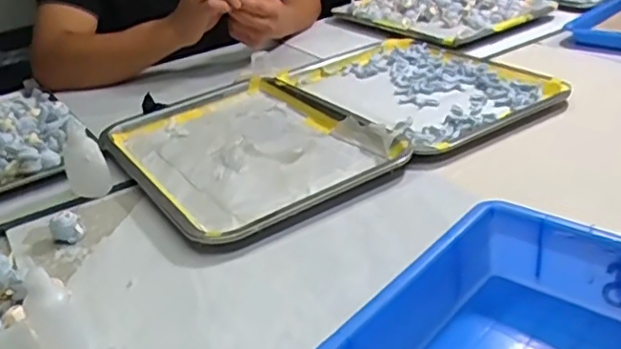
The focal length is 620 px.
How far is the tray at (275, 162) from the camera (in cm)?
74.5
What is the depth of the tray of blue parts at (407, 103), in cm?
86.1
